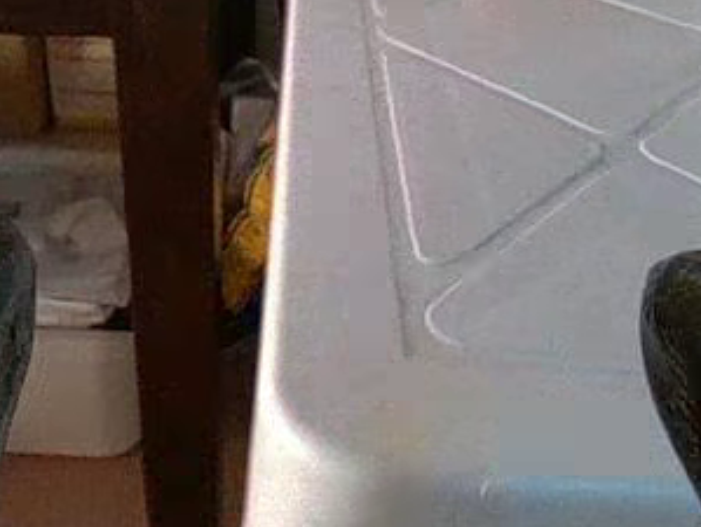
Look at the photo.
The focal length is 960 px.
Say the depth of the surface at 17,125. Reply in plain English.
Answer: Measured from the camera, the surface at 17,125 is 103.5 cm away.
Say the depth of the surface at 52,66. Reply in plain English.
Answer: Measured from the camera, the surface at 52,66 is 102.7 cm away.
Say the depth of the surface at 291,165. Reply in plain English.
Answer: Measured from the camera, the surface at 291,165 is 24.1 cm away.
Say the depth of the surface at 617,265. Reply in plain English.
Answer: Measured from the camera, the surface at 617,265 is 21.2 cm away.
